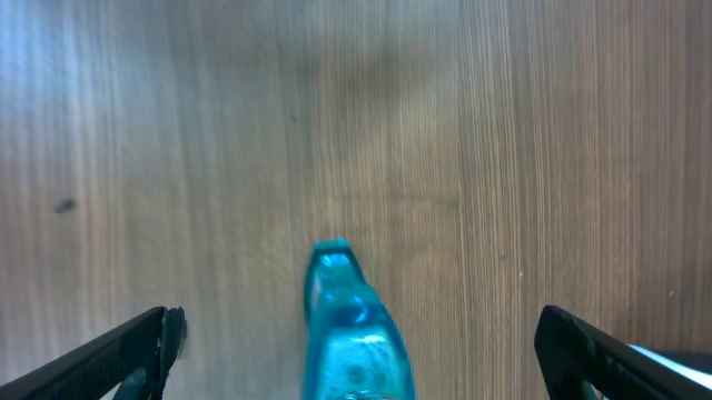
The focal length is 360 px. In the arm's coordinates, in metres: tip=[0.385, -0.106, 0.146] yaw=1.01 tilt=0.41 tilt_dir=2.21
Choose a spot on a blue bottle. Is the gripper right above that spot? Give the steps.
Blue bottle: pixel (357, 356)
Where the gripper would land: (319, 233)
Offset right in the picture ~ 0.004 m
Offset up in the picture ~ -0.015 m
Picture right, in the arm's axes = (cos(yaw), sin(yaw)) = (cos(1.01), sin(1.01)) = (0.532, 0.847)
Picture up, in the arm's axes = (-sin(yaw), cos(yaw)) = (-0.847, 0.532)
Move = offset right * picture right + offset up * picture up = 0.004 * (0.532, 0.847) + (-0.015) * (-0.847, 0.532) = (0.015, -0.005) m
New position = tip + move = (0.385, -0.106) + (0.015, -0.005) = (0.400, -0.111) m
Distance to move = sqrt(0.015**2 + (-0.005)**2) = 0.016 m
Lined up (within 0.02 m)? 0.016 < 0.02, so yes
